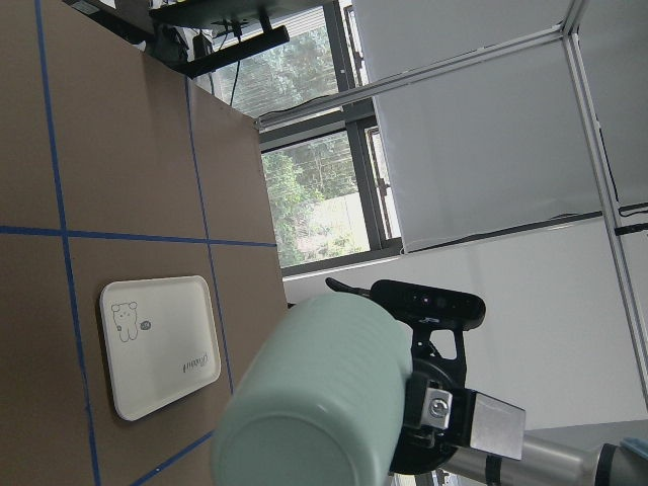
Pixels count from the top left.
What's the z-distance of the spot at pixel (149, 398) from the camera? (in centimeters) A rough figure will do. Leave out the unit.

79

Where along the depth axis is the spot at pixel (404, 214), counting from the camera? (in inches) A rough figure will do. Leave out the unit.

104

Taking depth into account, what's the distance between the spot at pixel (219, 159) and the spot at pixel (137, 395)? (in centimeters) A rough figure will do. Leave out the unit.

64

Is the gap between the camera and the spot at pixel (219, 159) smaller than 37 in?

no

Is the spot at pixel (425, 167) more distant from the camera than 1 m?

yes

